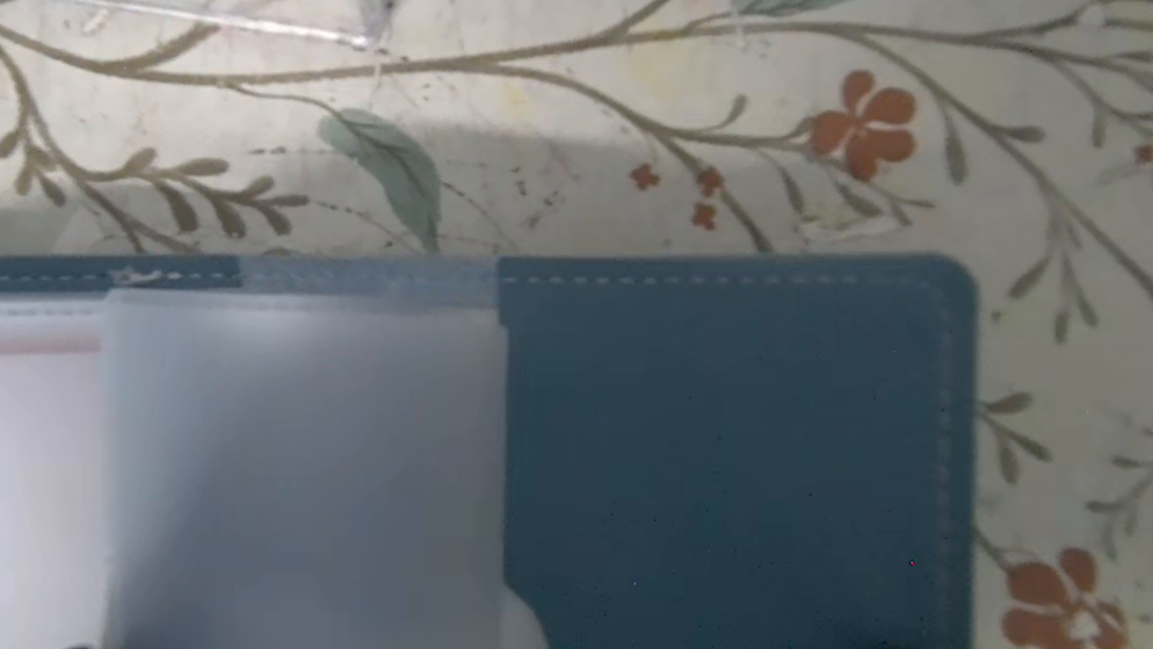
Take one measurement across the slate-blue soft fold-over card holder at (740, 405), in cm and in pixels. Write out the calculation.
Physical span ≈ 6.0 cm
Opposite edges: (536, 612), (967, 610)
Span in the image = √((967 - 536)² + (612 - 610)²) = 431 px
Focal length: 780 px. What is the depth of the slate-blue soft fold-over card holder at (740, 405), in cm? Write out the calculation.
Distance from the camera = focal length · physical span / span in the image = 780 · 6.0 / 431 = 10.9 cm
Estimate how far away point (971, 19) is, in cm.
12.1
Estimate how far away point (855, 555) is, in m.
0.105
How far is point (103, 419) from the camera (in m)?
0.091
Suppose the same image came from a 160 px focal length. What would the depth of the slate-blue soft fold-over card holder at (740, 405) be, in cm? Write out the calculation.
Distance from the camera = focal length · physical span / span in the image = 160 · 6.0 / 431 = 2.2 cm
